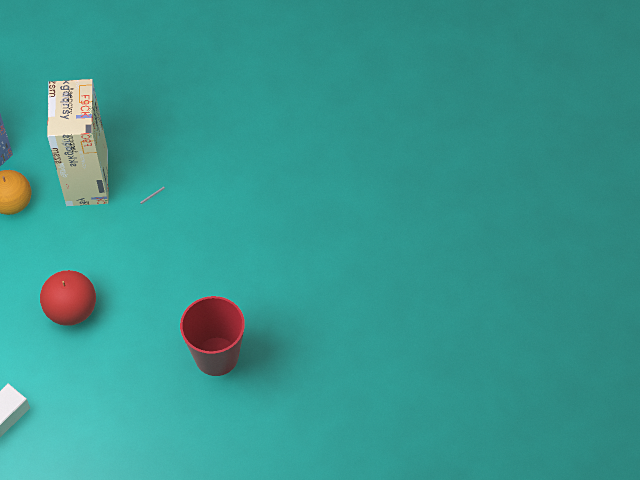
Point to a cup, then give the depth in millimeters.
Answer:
(213, 334), 2038 millimeters

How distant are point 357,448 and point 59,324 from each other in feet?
1.377

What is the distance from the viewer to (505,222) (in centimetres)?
213.6

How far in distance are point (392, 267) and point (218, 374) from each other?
27.9 centimetres

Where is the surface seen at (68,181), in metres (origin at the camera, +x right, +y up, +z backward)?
(-0.337, 0.078, -2.099)

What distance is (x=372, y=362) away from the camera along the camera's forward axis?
79.90 inches

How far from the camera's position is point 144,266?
210.3 centimetres

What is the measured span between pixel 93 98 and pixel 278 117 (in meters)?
0.297

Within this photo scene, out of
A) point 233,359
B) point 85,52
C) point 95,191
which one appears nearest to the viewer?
point 233,359

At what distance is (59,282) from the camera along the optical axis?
6.613ft

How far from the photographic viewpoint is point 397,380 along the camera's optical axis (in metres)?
2.016

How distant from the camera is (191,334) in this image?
2.000 meters

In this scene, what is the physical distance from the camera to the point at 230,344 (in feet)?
6.689

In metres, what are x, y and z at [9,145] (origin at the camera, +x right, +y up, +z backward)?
(-0.431, 0.131, -2.173)

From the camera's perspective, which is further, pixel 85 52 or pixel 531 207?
pixel 85 52

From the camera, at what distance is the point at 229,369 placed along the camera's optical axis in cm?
201.4

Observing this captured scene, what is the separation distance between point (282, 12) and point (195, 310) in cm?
55.5

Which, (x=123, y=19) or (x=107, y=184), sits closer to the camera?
(x=107, y=184)
